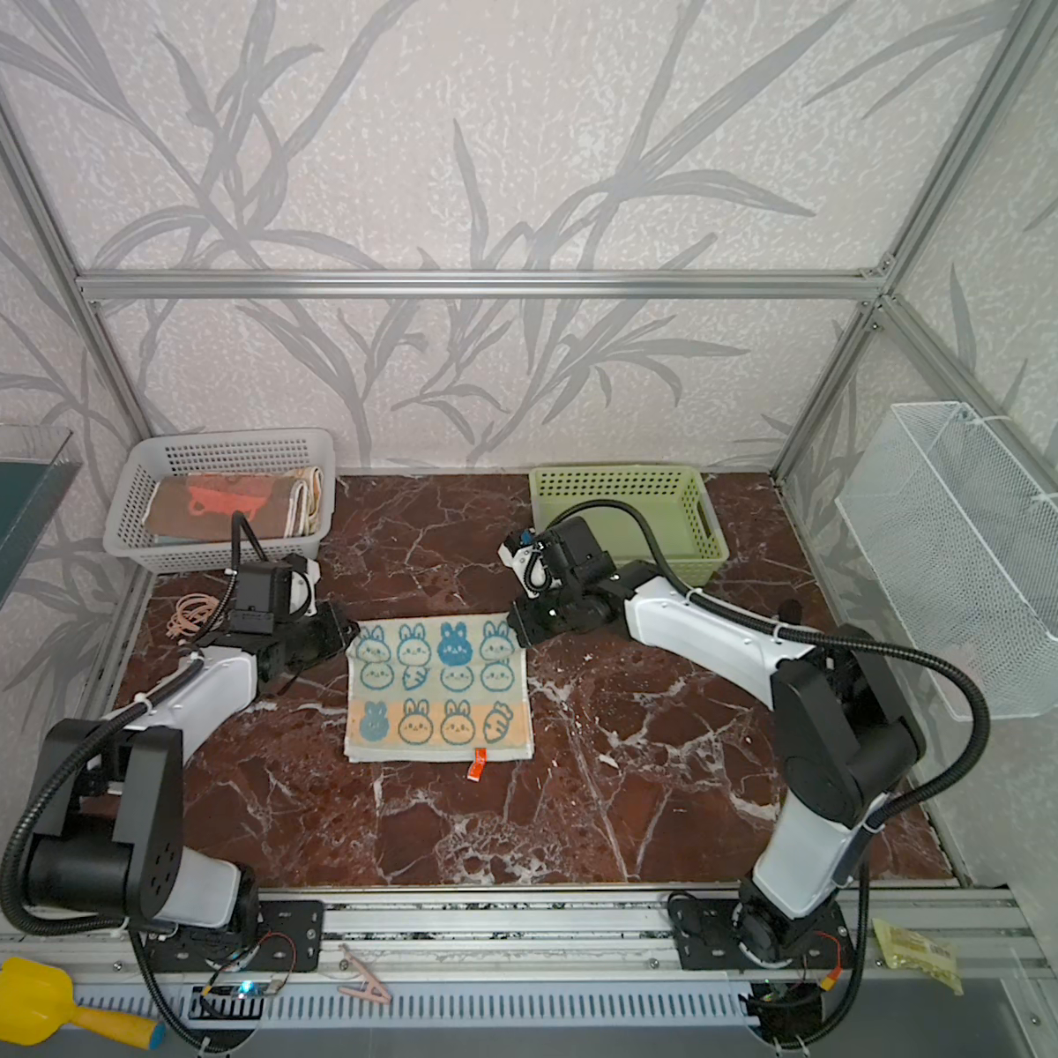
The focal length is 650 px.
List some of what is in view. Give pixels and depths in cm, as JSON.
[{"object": "orange rabbit pattern towel", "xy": [306, 508], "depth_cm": 110.3}, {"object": "pink clothespin", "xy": [374, 991], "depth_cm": 71.5}, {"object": "white wire mesh basket", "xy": [1032, 623], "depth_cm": 61.4}, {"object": "yellow plastic scoop", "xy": [30, 1000], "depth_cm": 71.9}, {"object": "yellow paper tag", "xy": [897, 947], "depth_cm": 74.1}]
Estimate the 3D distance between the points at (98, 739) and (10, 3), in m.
0.821
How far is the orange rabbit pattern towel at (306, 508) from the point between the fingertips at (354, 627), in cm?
26.9
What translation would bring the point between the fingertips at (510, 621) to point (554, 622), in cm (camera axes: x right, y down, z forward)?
4.3, -1.5, -12.4
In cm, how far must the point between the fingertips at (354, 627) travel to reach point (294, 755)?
19.3
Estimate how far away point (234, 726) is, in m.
0.932
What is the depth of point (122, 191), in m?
0.885
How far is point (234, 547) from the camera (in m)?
0.750
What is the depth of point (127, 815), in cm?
44.6
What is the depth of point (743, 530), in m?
1.167
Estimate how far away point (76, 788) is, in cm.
45.1
